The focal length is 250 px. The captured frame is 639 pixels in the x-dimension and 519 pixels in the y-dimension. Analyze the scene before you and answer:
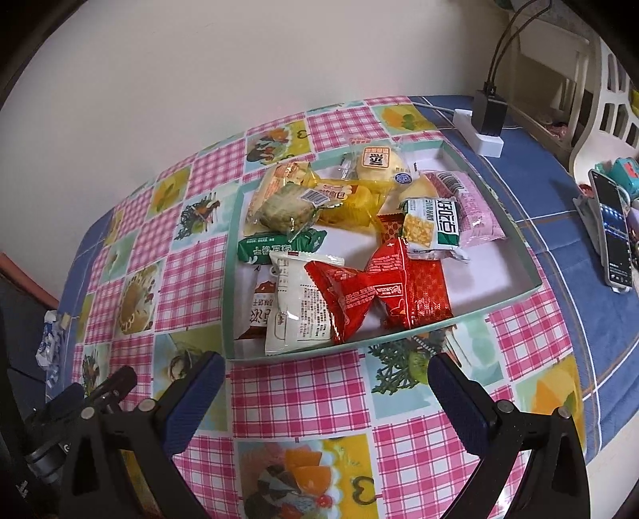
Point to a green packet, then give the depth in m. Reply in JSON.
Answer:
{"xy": [279, 246], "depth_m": 0.218}

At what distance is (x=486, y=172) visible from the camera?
264 mm

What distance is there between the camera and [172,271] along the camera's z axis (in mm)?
302

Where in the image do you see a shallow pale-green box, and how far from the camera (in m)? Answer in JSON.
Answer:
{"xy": [515, 243], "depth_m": 0.187}

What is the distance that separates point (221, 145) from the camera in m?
0.42

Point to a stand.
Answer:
(591, 216)

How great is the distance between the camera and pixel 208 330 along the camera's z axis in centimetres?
24.4

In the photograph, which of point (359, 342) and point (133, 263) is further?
point (133, 263)

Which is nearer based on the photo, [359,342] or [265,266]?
[359,342]

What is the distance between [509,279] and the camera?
0.19 m

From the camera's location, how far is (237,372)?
0.21 meters

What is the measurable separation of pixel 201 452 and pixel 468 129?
552 millimetres

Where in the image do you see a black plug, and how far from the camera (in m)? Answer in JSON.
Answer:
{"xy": [485, 123], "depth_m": 0.245}

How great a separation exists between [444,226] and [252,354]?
206mm

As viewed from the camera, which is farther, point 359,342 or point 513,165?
point 513,165

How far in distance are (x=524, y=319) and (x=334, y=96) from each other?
0.50m

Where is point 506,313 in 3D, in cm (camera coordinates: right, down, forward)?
(16.9, 3.0, 18.0)

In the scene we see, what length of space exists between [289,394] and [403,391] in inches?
3.75

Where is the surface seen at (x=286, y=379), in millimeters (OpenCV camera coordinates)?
(-33, 87, 202)

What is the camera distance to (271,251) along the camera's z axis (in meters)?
0.21

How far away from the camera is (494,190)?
24.7cm

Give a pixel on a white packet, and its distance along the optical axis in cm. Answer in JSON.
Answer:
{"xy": [295, 303], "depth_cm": 18.6}
